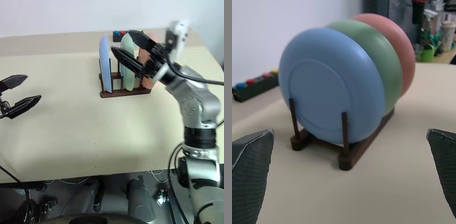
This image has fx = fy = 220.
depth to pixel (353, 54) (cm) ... 28.3
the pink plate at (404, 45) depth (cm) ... 39.2
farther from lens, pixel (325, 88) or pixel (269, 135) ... pixel (325, 88)
